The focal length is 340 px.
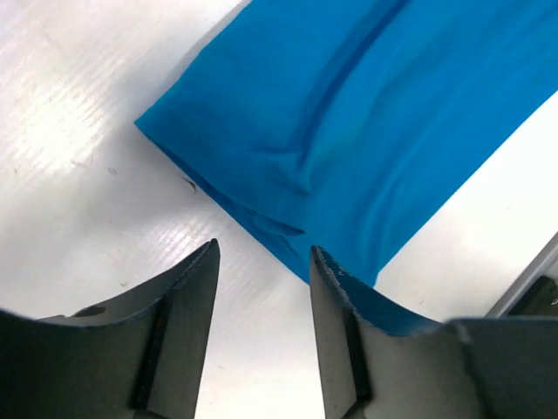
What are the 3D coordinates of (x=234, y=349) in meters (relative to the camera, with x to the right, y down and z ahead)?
(-0.031, 0.097, 0.240)

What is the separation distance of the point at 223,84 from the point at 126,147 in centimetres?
6.1

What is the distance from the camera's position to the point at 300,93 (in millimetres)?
194

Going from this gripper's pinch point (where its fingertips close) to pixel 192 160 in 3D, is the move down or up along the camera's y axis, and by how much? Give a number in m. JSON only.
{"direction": "up", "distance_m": 0.045}

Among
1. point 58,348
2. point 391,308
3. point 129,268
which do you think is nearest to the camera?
point 58,348

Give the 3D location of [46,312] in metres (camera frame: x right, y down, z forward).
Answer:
(-0.127, 0.055, 0.185)

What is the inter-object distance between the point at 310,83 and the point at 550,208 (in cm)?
29.7

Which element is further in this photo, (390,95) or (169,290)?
(390,95)

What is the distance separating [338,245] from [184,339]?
0.158 meters

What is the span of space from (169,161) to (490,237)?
290mm

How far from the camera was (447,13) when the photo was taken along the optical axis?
21.2cm

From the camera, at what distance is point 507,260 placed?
0.333 meters

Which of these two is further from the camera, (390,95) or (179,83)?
(390,95)

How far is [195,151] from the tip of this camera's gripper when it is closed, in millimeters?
71

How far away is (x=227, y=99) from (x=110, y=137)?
6.4 centimetres

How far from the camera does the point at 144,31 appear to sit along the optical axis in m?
0.165

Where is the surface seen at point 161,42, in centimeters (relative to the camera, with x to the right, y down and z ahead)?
(-5.8, -8.4, 16.9)

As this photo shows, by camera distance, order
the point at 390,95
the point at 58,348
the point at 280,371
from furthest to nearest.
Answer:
the point at 280,371 > the point at 390,95 > the point at 58,348

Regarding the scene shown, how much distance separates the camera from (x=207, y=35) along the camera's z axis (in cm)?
17.6

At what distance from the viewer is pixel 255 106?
0.624 ft

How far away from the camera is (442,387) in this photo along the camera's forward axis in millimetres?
38

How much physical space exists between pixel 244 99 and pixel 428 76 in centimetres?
12.4

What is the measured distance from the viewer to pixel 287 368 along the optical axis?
264 millimetres

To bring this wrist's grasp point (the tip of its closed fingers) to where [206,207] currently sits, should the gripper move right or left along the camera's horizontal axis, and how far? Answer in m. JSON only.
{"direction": "left", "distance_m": 0.036}

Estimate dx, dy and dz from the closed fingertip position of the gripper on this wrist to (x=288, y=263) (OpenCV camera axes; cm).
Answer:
(1.3, 1.7, 8.0)

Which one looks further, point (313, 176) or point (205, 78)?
point (313, 176)

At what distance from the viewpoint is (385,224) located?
0.248m
